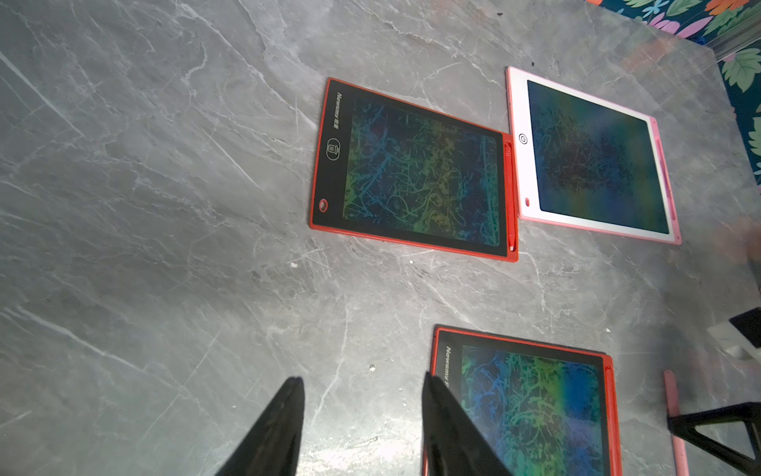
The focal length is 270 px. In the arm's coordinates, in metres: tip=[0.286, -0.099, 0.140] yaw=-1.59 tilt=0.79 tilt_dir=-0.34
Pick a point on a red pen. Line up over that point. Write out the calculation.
Red pen: at (511, 198)
Where the gripper would land: (323, 349)
Gap right in the picture ≈ 0.202 m
Gap up in the picture ≈ 0.143 m
Picture right, in the arm's axes = (cos(yaw), sin(yaw)) = (cos(-1.59), sin(-1.59)) = (-0.019, -1.000)
Picture up, in the arm's axes = (-sin(yaw), cos(yaw)) = (1.000, -0.019)
Move = gap right * picture right + gap up * picture up = 0.202 * (-0.019, -1.000) + 0.143 * (1.000, -0.019) = (0.139, -0.205) m
Goal = tip + move = (0.286, -0.099) + (0.139, -0.205) = (0.425, -0.304) m
Length of the move = sqrt(0.139^2 + (-0.205)^2) = 0.248 m
Already lined up (within 0.02 m)? 0.248 >= 0.02, so no
